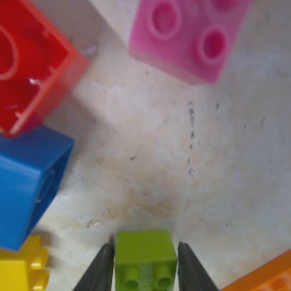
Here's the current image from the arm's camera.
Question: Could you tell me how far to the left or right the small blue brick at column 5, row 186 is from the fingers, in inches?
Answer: left: 1.6 in

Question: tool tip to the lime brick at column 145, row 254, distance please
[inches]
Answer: around 0.6 in

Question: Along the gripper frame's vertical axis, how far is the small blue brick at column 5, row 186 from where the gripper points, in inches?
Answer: up: 2.3 in

